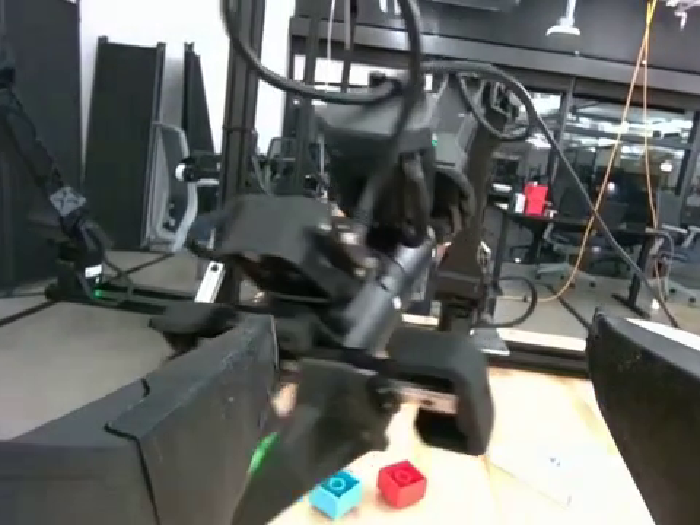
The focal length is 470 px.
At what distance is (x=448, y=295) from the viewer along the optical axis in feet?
2.282

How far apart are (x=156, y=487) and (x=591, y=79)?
476.4cm

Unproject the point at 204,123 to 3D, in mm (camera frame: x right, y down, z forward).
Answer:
(-1092, -1061, 3698)

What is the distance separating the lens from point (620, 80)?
388.7 cm

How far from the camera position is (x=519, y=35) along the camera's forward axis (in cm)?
395.8

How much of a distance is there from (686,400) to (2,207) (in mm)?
3564

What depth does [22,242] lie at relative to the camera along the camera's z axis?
313.0 centimetres

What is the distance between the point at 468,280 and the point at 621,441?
59.3cm

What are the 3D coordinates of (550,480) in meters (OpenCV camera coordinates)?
(0.200, 0.217, 0.455)

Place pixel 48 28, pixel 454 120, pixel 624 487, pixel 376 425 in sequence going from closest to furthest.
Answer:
pixel 376 425, pixel 454 120, pixel 624 487, pixel 48 28

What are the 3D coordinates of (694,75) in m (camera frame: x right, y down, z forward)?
(2.995, -1.630, 3.796)

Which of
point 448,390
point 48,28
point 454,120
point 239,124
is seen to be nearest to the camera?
point 448,390

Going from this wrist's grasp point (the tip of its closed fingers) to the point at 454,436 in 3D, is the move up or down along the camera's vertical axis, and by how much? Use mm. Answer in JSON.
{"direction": "down", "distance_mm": 64}

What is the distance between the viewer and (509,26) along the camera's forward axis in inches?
155.89

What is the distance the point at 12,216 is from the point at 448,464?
3368 millimetres

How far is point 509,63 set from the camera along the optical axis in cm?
402.0

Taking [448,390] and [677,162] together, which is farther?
[677,162]

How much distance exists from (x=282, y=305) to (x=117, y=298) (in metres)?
0.635

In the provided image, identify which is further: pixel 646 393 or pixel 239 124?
pixel 239 124

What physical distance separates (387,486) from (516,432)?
20.4 cm

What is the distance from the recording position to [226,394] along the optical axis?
0.082 m

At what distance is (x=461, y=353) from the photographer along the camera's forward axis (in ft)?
0.628

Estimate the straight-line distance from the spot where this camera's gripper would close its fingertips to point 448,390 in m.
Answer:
0.092

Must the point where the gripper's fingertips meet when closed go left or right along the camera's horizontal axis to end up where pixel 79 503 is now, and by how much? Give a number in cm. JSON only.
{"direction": "left", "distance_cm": 4.8}

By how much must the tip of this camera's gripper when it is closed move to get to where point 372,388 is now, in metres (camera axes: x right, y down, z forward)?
(-0.011, 0.037, 0.096)

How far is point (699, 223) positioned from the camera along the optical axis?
424.5 centimetres

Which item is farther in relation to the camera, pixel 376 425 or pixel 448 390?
pixel 376 425
